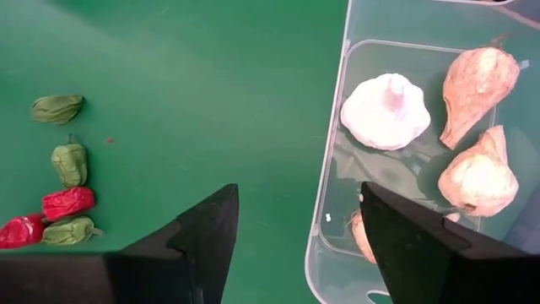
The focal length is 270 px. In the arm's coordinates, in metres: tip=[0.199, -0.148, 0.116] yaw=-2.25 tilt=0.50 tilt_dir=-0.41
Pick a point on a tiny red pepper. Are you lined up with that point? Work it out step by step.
Tiny red pepper: pixel (66, 203)
Spot straight below the gripper: (302, 191)
Offset right in the image ≈ -0.191 m
Offset up in the image ≈ -0.010 m
Image right, in the arm's axes = (cos(yaw), sin(yaw)) = (cos(-2.25), sin(-2.25)) = (-0.628, -0.778)
Image up, in the arm's axes = (-sin(yaw), cos(yaw)) = (0.778, -0.628)
Move = offset right × image right + offset up × image up = -0.191 × (-0.628, -0.778) + (-0.010) × (0.778, -0.628) = (0.112, 0.155) m
Goal = tip + move = (0.199, -0.148) + (0.112, 0.155) = (0.311, 0.007) m
Distance to move = √(0.112² + 0.155²) = 0.191 m
Lined up (within 0.02 m)? 0.191 ≥ 0.02, so no
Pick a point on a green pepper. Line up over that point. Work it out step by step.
Green pepper: pixel (55, 109)
Spot straight below the gripper: (302, 191)
Offset right in the image ≈ -0.211 m
Offset up in the image ≈ 0.069 m
Image right, in the arm's axes = (cos(yaw), sin(yaw)) = (cos(-2.25), sin(-2.25)) = (-0.628, -0.778)
Image up, in the arm's axes = (-sin(yaw), cos(yaw)) = (0.778, -0.628)
Move = offset right × image right + offset up × image up = -0.211 × (-0.628, -0.778) + 0.069 × (0.778, -0.628) = (0.186, 0.121) m
Goal = tip + move = (0.199, -0.148) + (0.186, 0.121) = (0.385, -0.027) m
Distance to move = √(0.186² + 0.121²) = 0.222 m
Lined up to begin with (within 0.02 m)? 0.222 ≥ 0.02, so no
